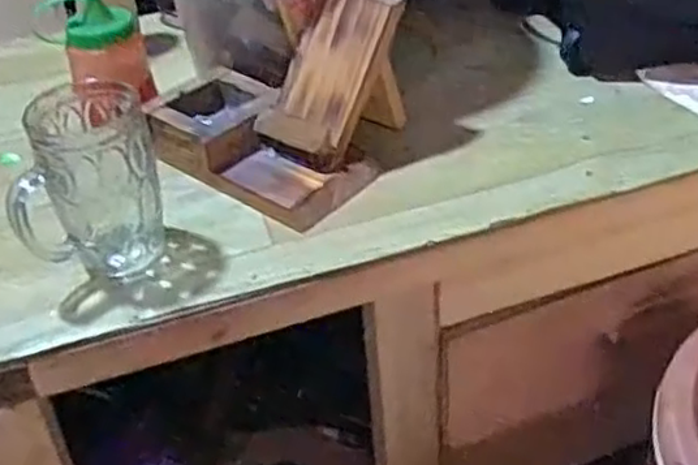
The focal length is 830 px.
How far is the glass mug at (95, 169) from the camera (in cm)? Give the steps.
Edge pixels: (93, 80), (93, 276)
Physical size: about 14.1 cm
Size in pixels = 276 - 80 = 196 px
Depth = focal length * physical size / size in pixels = 830 * 14.1 / 196 = 59.7 cm
